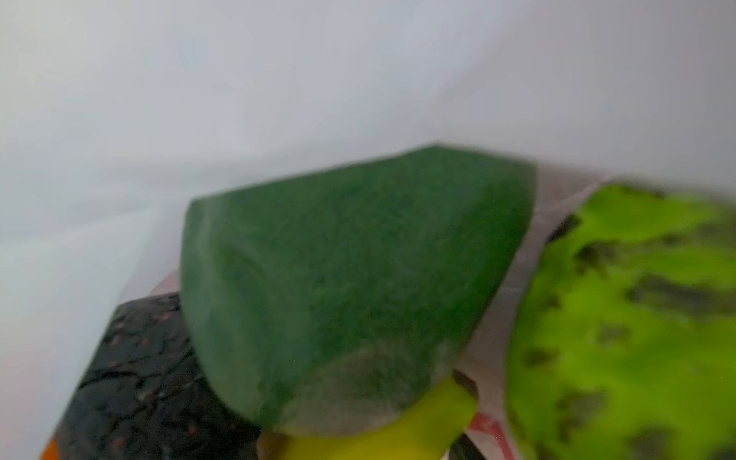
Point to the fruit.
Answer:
(354, 297)

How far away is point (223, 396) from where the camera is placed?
81mm

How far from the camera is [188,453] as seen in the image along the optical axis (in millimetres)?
80

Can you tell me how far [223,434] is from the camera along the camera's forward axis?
0.084 metres

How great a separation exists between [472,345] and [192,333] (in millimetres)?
81

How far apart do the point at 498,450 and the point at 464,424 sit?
1.7 cm

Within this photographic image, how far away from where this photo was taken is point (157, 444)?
78mm

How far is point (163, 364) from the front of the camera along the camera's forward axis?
0.086 m

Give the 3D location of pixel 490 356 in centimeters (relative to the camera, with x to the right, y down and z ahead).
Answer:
(3.6, 3.6, 10.3)

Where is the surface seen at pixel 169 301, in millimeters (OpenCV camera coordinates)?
(-63, 21, 100)

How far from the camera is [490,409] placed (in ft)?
0.339

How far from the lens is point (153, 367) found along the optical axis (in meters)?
0.085

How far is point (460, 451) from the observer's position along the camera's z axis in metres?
0.083

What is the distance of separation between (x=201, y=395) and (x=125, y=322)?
33 mm
